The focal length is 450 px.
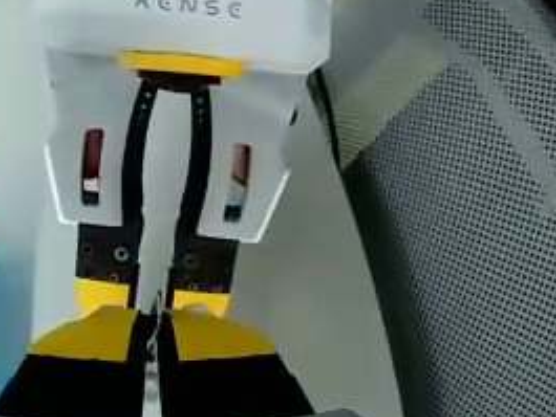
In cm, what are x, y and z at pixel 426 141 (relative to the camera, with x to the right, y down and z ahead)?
(10.5, -4.1, 29.4)

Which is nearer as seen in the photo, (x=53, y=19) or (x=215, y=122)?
(x=53, y=19)

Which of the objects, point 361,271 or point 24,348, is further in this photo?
point 361,271

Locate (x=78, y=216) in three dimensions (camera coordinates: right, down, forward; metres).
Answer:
(-0.068, 0.004, 0.142)

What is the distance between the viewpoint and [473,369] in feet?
0.765

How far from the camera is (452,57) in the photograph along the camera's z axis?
274 mm

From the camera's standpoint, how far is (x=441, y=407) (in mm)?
241

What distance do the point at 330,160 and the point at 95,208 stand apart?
183 millimetres

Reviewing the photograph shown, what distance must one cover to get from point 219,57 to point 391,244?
9.67 inches

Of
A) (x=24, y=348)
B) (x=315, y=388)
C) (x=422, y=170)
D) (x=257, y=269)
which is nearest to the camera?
(x=24, y=348)

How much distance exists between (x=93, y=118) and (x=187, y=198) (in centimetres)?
4.3

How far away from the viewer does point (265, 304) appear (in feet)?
0.778

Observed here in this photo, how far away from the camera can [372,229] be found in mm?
318

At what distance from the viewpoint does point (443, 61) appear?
0.924 feet

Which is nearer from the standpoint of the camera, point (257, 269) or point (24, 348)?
point (24, 348)

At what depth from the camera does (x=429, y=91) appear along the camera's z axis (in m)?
0.295

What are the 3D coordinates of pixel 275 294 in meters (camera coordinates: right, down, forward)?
(0.000, 0.047, 0.242)

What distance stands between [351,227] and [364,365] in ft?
0.277

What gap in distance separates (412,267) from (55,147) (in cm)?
22.9

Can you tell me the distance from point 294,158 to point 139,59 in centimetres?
21.1

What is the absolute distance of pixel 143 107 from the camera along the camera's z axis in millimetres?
137

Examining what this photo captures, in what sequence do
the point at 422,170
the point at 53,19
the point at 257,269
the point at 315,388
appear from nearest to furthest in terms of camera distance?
the point at 53,19
the point at 315,388
the point at 257,269
the point at 422,170

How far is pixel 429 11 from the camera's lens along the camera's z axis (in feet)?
0.901
